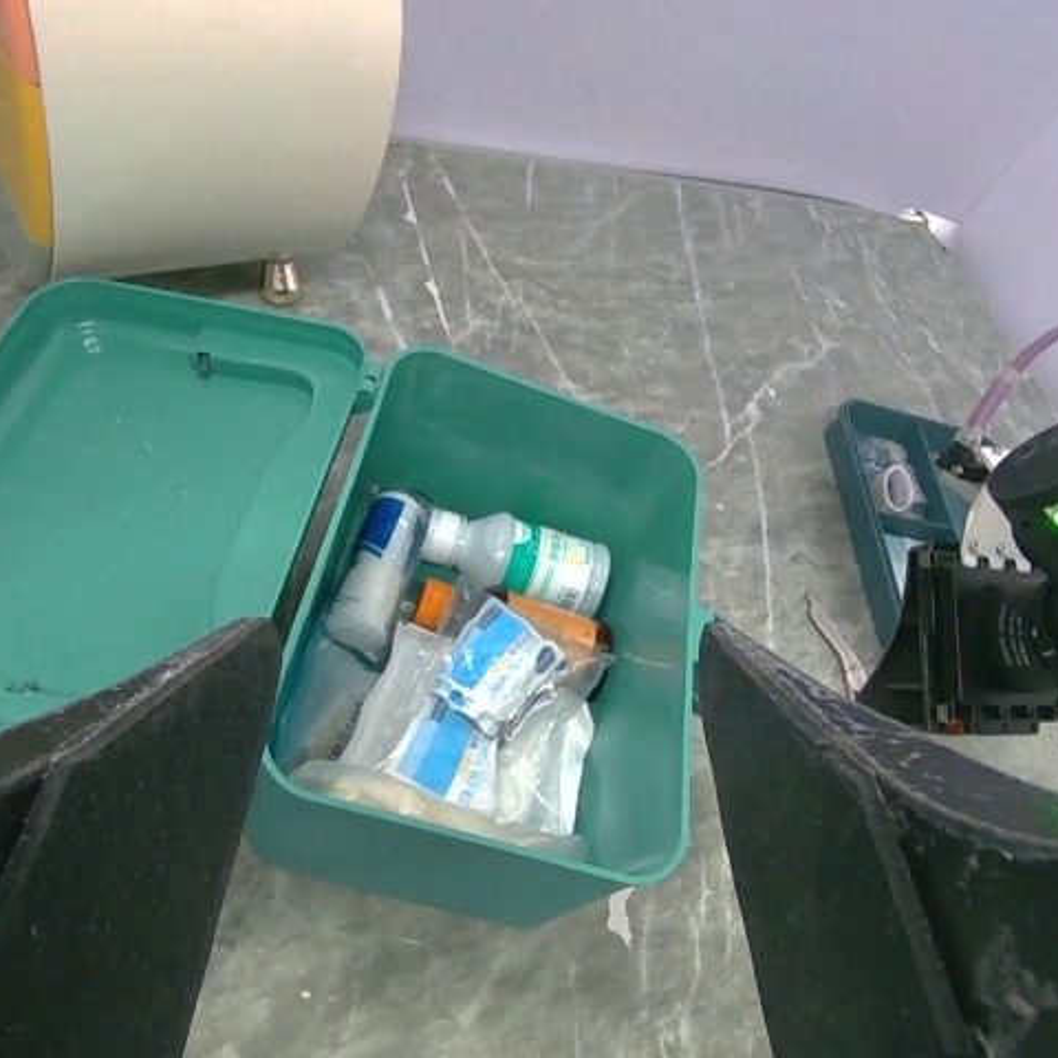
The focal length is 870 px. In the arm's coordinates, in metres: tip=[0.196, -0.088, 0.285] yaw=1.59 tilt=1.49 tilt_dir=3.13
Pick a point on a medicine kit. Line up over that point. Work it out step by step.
Medicine kit: pixel (457, 849)
Going straight down, the gripper lands at: (296, 931)
Offset right in the picture ≈ 0.038 m
Offset up in the picture ≈ 0.011 m
Picture right, in the arm's axes = (cos(yaw), sin(yaw)) = (cos(1.59), sin(1.59)) = (-0.019, 1.000)
Picture up, in the arm's axes = (-sin(yaw), cos(yaw)) = (-1.000, -0.019)
Move = offset right × picture right + offset up × picture up = 0.038 × (-0.019, 1.000) + 0.011 × (-1.000, -0.019) = (-0.012, 0.038) m
Goal = tip + move = (0.196, -0.088) + (-0.012, 0.038) = (0.184, -0.050) m
Length of the move = √((-0.012)² + 0.038²) = 0.040 m
Lined up to begin with (within 0.02 m)? 0.040 ≥ 0.02, so no
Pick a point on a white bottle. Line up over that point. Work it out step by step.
White bottle: pixel (527, 556)
Going straight down, the gripper lands at: (296, 931)
Offset right in the picture ≈ 0.085 m
Offset up in the picture ≈ 0.180 m
Picture right, in the arm's axes = (cos(yaw), sin(yaw)) = (cos(1.59), sin(1.59)) = (-0.019, 1.000)
Picture up, in the arm's axes = (-sin(yaw), cos(yaw)) = (-1.000, -0.019)
Move = offset right × picture right + offset up × picture up = 0.085 × (-0.019, 1.000) + 0.180 × (-1.000, -0.019) = (-0.182, 0.082) m
Goal = tip + move = (0.196, -0.088) + (-0.182, 0.082) = (0.014, -0.006) m
Length of the move = √((-0.182)² + 0.082²) = 0.200 m
Lined up to begin with (within 0.02 m)? 0.200 ≥ 0.02, so no
